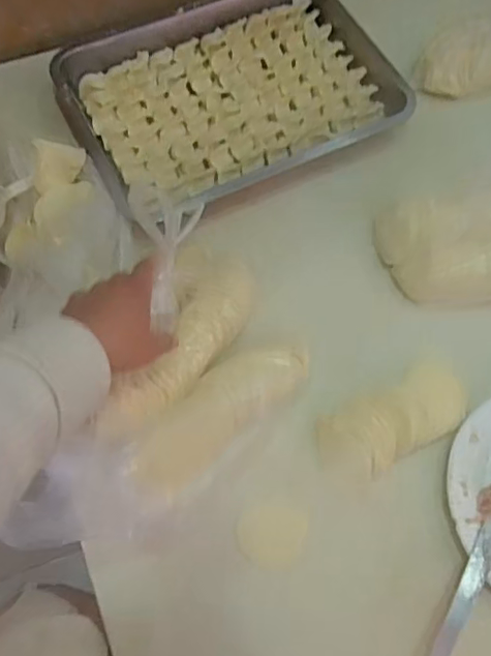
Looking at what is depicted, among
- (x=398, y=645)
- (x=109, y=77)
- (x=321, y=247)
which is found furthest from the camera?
(x=109, y=77)

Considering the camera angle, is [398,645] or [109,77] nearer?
[398,645]

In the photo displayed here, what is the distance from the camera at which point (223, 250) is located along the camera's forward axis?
646 mm

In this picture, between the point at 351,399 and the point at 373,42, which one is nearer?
the point at 351,399

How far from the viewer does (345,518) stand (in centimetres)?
55.3

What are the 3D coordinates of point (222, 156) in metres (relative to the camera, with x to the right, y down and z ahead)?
(-0.028, -0.212, 0.715)

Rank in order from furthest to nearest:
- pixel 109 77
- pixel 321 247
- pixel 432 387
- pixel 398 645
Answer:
pixel 109 77, pixel 321 247, pixel 432 387, pixel 398 645

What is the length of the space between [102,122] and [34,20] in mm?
203

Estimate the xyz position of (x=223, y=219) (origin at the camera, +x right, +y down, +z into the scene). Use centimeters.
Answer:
(-2.5, -12.4, 66.4)

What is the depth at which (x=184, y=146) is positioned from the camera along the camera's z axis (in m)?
0.722

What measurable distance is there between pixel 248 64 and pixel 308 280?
33.5cm

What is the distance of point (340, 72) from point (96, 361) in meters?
0.561

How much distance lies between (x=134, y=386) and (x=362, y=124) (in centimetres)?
44.3

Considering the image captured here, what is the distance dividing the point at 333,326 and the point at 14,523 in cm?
35.6

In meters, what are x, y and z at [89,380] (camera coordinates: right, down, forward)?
(-0.111, 0.037, 0.409)

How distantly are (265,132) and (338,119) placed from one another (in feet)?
0.316

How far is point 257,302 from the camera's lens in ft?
2.060

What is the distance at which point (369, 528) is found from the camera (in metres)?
0.549

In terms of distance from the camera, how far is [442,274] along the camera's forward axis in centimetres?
62.3

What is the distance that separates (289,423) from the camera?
0.582 metres

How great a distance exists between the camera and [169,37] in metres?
0.784

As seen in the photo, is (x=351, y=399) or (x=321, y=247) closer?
(x=351, y=399)

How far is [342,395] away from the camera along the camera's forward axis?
58.9 centimetres
